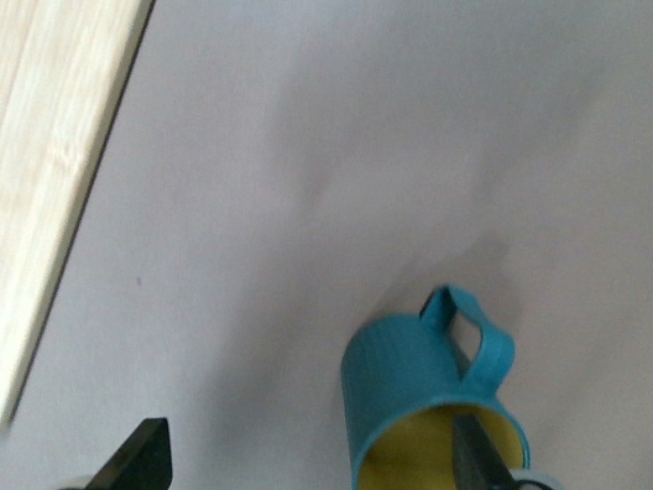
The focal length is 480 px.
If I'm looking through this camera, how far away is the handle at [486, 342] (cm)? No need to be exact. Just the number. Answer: 21
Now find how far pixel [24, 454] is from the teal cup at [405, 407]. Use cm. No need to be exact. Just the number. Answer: 25
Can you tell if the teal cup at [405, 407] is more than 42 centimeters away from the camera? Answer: no
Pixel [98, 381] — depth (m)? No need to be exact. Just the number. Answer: 0.29
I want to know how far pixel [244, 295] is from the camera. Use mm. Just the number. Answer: 280
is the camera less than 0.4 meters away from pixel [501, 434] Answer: yes
